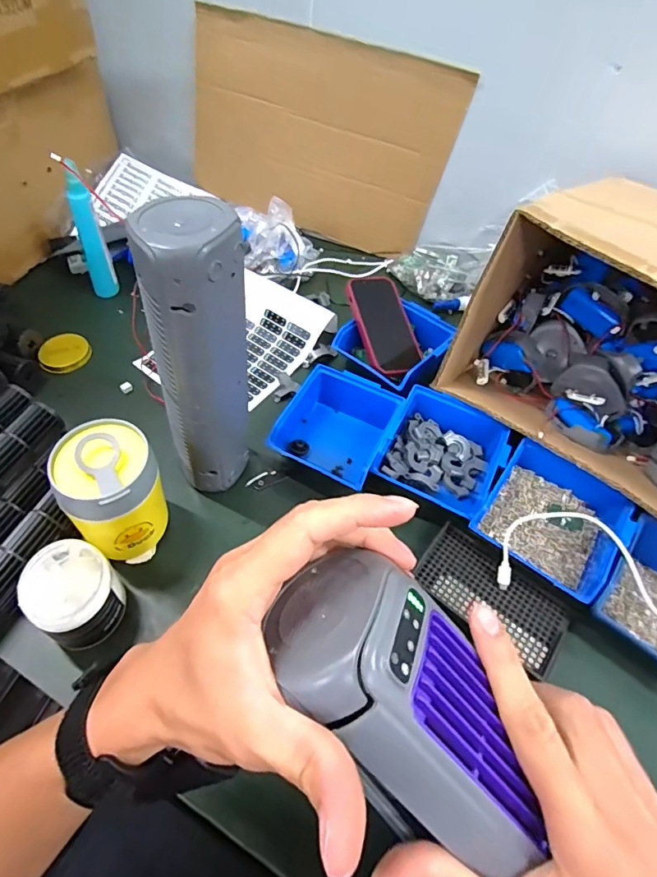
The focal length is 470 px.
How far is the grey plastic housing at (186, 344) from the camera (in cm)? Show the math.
Endpoints: (165, 197), (229, 488)
Actual size ≈ 27.8 cm
Size in the image = √((229 − 165)² + (488 − 197)²) = 298 px
Distance = focal length × actual size / size in the image = 470 × 27.8 / 298 = 43.8 cm
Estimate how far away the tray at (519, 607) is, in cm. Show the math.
Endpoints: (426, 548), (558, 646)
Actual size ≈ 15.9 cm
Size in the image = √((558 − 426)² + (646 − 548)²) = 164 px
Distance = focal length × actual size / size in the image = 470 × 15.9 / 164 = 45.6 cm
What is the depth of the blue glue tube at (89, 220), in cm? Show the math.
Endpoints: (67, 159), (109, 299)
Actual size ≈ 22.4 cm
Size in the image = √((109 − 67)² + (299 − 159)²) = 146 px
Distance = focal length × actual size / size in the image = 470 × 22.4 / 146 = 72.1 cm
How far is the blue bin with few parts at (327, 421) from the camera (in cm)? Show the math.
Endpoints: (281, 412), (375, 458)
Actual size ≈ 12.7 cm
Size in the image = √((375 − 281)² + (458 − 412)²) = 105 px
Distance = focal length × actual size / size in the image = 470 × 12.7 / 105 = 56.8 cm
